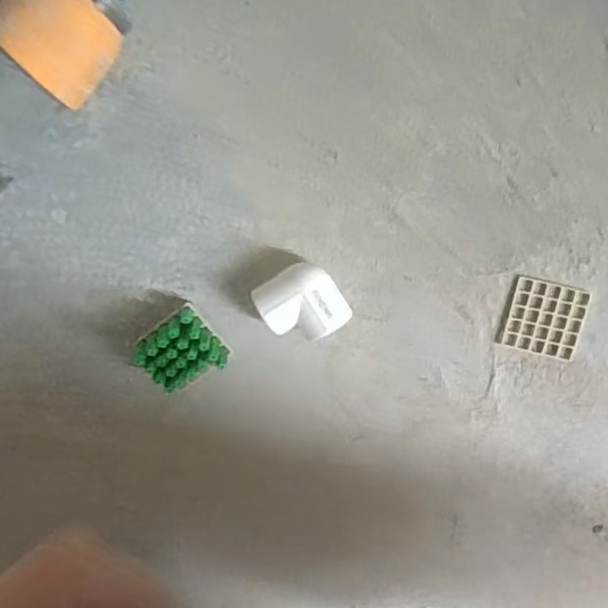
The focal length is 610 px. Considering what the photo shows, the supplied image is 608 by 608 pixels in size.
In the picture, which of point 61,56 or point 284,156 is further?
point 284,156

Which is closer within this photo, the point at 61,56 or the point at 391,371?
the point at 61,56

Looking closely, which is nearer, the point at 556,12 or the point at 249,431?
the point at 556,12

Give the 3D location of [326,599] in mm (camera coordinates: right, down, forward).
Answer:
(14, 184, 382)

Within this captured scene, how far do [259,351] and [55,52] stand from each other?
18.9 cm

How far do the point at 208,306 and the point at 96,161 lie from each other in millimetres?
106

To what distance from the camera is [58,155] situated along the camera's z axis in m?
0.353

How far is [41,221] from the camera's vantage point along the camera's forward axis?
1.187ft

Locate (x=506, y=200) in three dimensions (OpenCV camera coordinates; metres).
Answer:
(0.112, -0.057, 0.338)

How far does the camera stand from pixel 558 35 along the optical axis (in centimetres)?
32.1

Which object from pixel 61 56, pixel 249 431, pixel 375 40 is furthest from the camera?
pixel 249 431

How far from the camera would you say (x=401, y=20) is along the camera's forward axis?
0.327 metres

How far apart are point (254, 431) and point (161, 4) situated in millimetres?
249

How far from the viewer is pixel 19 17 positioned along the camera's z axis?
0.290m

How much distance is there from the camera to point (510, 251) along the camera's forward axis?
1.123 ft

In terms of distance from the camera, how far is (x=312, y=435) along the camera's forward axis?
1.214ft

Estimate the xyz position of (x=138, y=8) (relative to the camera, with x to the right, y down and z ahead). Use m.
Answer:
(-0.091, -0.163, 0.337)

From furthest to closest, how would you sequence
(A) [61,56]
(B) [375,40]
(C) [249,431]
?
(C) [249,431], (B) [375,40], (A) [61,56]

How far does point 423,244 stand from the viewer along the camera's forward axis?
34.5cm

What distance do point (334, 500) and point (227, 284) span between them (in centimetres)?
14.6

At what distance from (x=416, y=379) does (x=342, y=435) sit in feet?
0.183

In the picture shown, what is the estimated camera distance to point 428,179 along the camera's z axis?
340mm

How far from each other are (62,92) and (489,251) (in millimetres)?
241
